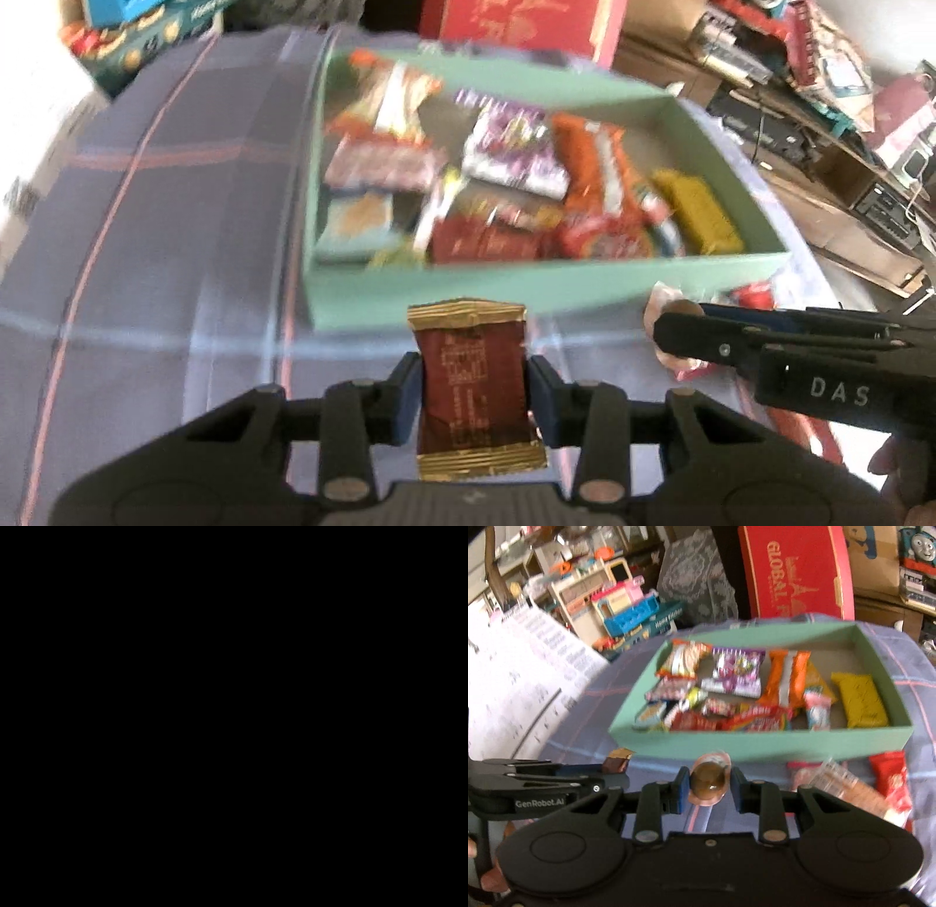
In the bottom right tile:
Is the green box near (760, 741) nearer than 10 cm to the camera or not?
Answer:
no
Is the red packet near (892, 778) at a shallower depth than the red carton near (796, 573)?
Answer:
yes
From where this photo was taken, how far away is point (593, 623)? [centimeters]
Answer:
approximately 86.5 cm
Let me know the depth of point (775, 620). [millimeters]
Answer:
approximately 473 mm
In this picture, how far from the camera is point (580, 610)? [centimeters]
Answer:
approximately 76.5 cm
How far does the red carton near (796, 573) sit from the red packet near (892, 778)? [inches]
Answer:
approximately 24.0 in
